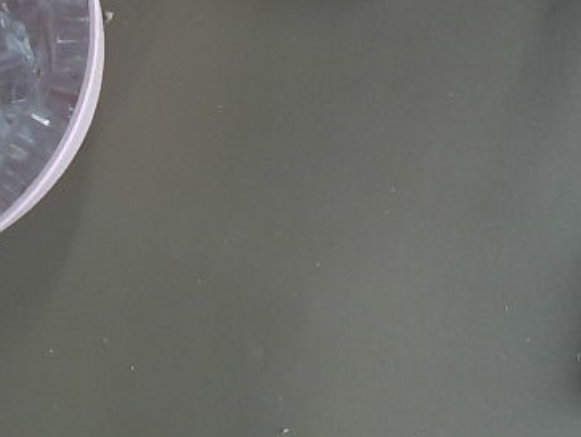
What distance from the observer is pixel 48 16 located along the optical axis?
32.3 cm

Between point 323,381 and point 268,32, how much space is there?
0.596ft

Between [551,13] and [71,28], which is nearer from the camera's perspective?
[71,28]

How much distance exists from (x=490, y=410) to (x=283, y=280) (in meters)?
0.124

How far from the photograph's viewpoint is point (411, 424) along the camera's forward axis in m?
0.382

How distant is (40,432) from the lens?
38.6 centimetres

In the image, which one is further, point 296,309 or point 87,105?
point 296,309

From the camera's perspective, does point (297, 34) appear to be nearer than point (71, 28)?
No

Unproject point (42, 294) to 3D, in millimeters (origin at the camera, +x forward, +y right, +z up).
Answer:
(386, -125, -38)

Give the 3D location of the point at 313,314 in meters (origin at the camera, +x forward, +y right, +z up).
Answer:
(0.383, 0.012, -0.048)

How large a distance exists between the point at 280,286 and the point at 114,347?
0.088 metres

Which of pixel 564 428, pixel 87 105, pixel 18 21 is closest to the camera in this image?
pixel 87 105

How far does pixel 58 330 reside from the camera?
0.386 meters

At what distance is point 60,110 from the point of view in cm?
32.3

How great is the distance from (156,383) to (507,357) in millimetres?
178

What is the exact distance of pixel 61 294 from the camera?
1.267 feet

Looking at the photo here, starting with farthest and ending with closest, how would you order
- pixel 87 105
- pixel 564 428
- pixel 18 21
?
pixel 564 428, pixel 18 21, pixel 87 105

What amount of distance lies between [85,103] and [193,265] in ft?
0.389

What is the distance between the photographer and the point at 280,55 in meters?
0.385

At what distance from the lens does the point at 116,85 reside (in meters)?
0.389

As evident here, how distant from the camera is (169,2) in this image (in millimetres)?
386

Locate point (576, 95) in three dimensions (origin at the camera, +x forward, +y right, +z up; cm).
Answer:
(38.2, 15.1, 6.5)

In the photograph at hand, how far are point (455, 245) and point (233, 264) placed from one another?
11.4 centimetres
